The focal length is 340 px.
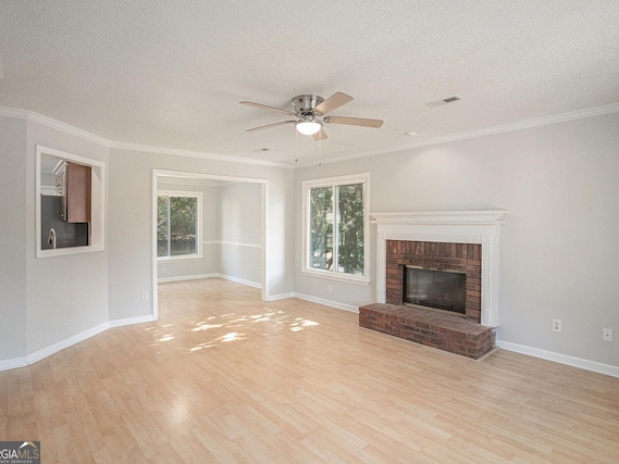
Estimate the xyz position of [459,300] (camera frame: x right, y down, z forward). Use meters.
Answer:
(2.00, 0.91, 4.48)

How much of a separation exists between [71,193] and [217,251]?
526 cm

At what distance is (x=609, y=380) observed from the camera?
319 cm

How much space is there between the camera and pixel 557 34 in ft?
6.77

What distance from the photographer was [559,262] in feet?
11.9

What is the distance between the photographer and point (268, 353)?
13.1ft

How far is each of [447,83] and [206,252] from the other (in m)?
8.01

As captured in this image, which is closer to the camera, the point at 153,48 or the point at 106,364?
the point at 153,48

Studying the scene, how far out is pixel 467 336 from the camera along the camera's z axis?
378 cm

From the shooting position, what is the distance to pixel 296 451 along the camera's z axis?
7.41 feet

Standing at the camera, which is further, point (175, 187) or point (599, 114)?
point (175, 187)

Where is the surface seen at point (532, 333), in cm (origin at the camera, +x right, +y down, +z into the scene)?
(254, 115, 382)

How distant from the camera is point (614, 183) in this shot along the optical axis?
330 cm

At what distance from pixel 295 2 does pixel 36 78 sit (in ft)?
7.67

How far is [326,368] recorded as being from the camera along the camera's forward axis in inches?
140

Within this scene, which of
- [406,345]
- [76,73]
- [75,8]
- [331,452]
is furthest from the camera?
[406,345]

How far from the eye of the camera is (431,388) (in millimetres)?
3091

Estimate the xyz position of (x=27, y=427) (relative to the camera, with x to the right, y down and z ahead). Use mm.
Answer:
(-2038, 1420, 2547)

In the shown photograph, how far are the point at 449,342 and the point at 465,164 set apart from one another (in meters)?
2.24

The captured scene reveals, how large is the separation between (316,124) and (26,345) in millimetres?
3808

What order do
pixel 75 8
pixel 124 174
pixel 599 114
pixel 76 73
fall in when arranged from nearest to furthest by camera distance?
pixel 75 8 < pixel 76 73 < pixel 599 114 < pixel 124 174

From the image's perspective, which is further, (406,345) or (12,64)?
(406,345)

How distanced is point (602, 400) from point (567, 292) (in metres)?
1.10
